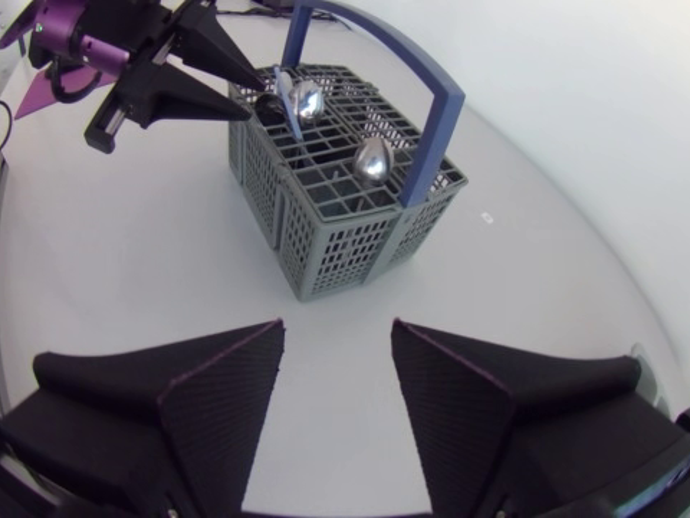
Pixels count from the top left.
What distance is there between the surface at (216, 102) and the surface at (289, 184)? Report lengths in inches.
3.1 in
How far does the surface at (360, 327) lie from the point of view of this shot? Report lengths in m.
0.297 m
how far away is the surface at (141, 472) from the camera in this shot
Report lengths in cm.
3.8 cm
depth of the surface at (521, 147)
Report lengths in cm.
59.8 cm
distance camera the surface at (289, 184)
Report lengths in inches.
8.7 in
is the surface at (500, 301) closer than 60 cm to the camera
yes
